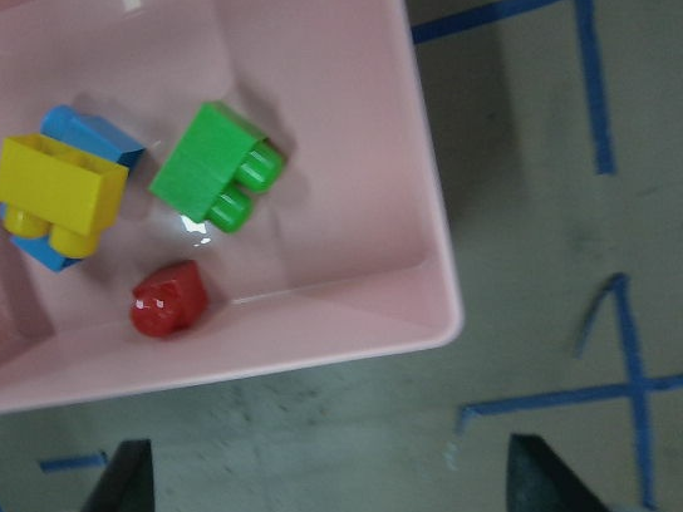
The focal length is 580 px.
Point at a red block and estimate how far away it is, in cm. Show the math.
Pixel: (171, 299)
Endpoints: (130, 313), (204, 289)
Apparent size = sqrt((204 - 130)^2 + (313 - 289)^2) = 78 px
True size ≈ 5.1 cm
Distance from the camera = focal length * true size / apparent size = 580 * 5.1 / 78 = 37.9 cm
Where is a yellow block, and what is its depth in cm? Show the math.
Pixel: (59, 190)
Endpoints: (38, 236), (72, 147)
Apparent size = sqrt((72 - 38)^2 + (236 - 147)^2) = 95 px
True size ≈ 5.7 cm
Distance from the camera = focal length * true size / apparent size = 580 * 5.7 / 95 = 34.8 cm
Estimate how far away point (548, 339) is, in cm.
36.2
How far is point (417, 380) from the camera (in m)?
0.38
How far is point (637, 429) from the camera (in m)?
0.36
